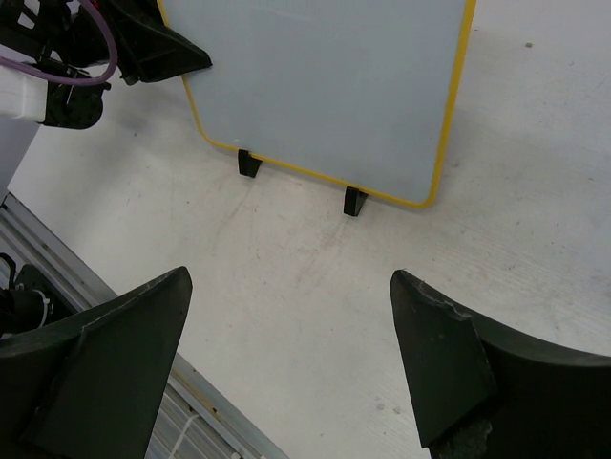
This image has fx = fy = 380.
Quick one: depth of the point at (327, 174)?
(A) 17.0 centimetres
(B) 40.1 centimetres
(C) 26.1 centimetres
B
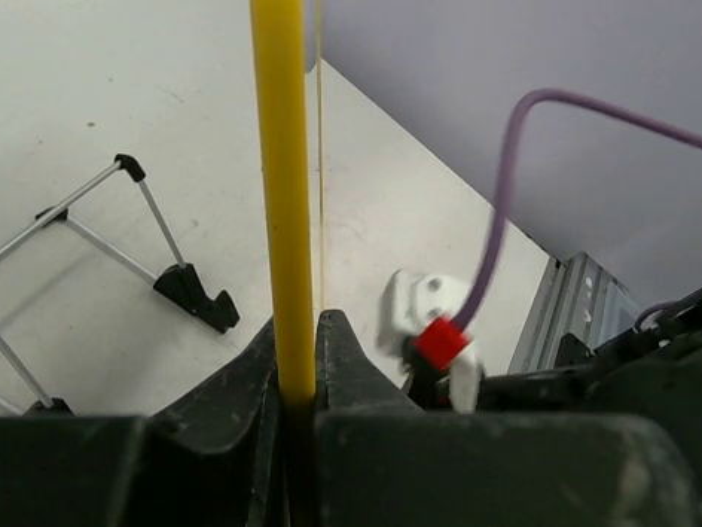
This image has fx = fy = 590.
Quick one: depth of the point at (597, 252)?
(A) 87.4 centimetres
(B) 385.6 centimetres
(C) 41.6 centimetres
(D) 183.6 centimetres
A
